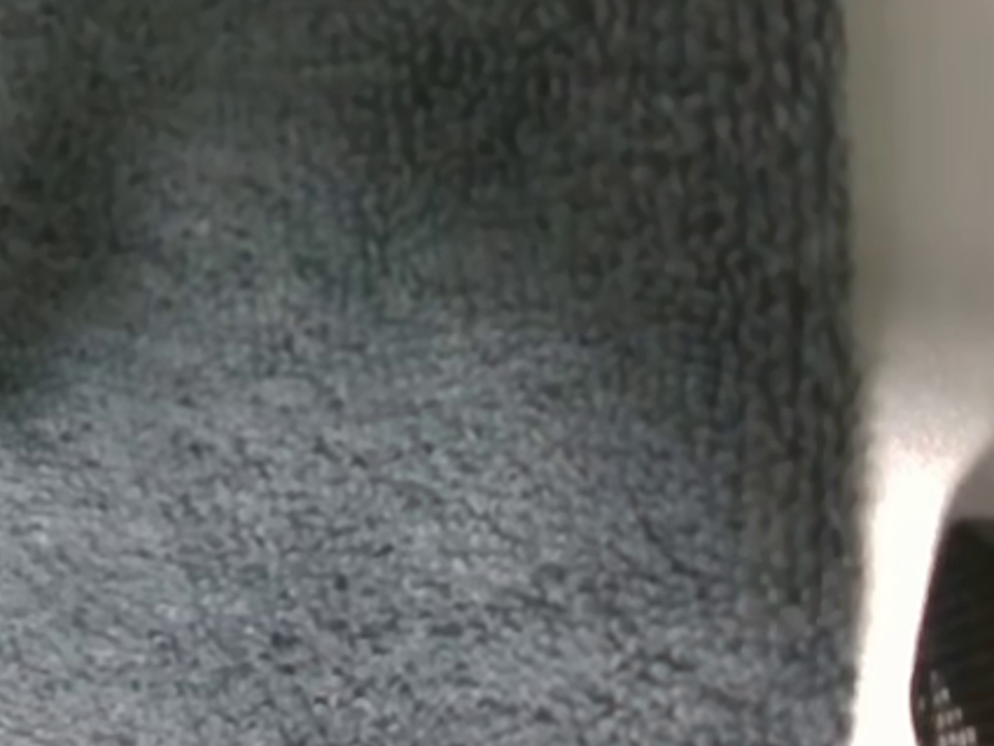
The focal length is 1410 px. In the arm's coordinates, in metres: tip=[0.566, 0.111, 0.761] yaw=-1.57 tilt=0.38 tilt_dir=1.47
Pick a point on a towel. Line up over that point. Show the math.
Towel: at (250, 322)
Spot straight below the gripper: (395, 571)
Error right in the image: about -0.015 m
Error up in the image: about 0.022 m
Image right, in the arm's axes = (cos(yaw), sin(yaw)) = (cos(-1.57), sin(-1.57)) = (0.001, -1.000)
Image up, in the arm's axes = (-sin(yaw), cos(yaw)) = (1.000, 0.001)
Move = error right * image right + error up * image up = -0.015 * (0.001, -1.000) + 0.022 * (1.000, 0.001) = (0.022, 0.015) m
Target = tip + move = (0.566, 0.111) + (0.022, 0.015) = (0.588, 0.126) m
Length of the move = sqrt(0.022^2 + 0.015^2) = 0.027 m
Lined up before moving (within 0.02 m)? 0.027 >= 0.02, so no
